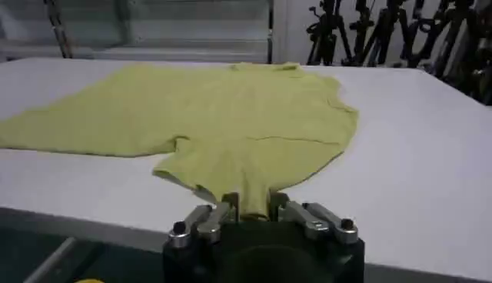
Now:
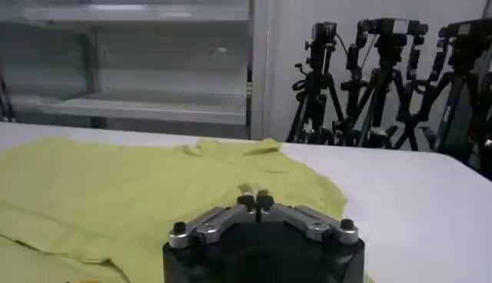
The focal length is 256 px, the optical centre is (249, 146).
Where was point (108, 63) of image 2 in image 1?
[139, 14]
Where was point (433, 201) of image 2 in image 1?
[393, 90]
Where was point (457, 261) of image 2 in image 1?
[392, 109]
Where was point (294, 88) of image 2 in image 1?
[308, 31]
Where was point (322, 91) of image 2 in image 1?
[333, 31]
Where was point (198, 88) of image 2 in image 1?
[221, 34]
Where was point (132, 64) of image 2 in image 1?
[160, 14]
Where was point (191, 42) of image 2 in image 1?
out of view
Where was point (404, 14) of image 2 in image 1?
out of view
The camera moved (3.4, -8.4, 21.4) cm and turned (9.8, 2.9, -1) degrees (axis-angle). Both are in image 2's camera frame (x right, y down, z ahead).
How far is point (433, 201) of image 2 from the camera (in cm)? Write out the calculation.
Match in image 1: (393, 90)
Lens distortion: small
Without the rotation = (393, 90) rotated by (-9.8, -2.9, 1) degrees = (374, 138)
Parallax in y = 138 - 201 = -63 px
Pixels from centre = 138 - 146 = -8 px
Depth = (focal length * move down - pixels from centre * move ahead) / parallax = (256 * (-8.4) - (-8) * 21.4) / (-63) = (-2150.4 - (-171.2)) / (-63) = -1979.2 / (-63) = 31.4 cm
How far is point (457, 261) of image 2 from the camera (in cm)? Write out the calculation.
Match in image 1: (392, 109)
Lens distortion: small
Without the rotation = (392, 109) rotated by (-9.8, -2.9, 1) degrees = (374, 156)
Parallax in y = 156 - 261 = -105 px
Pixels from centre = 156 - 146 = 10 px
Depth = (focal length * move down - pixels from centre * move ahead) / parallax = (256 * (-8.4) - 10 * 21.4) / (-105) = (-2150.4 - 214) / (-105) = -2364.4 / (-105) = 22.5 cm
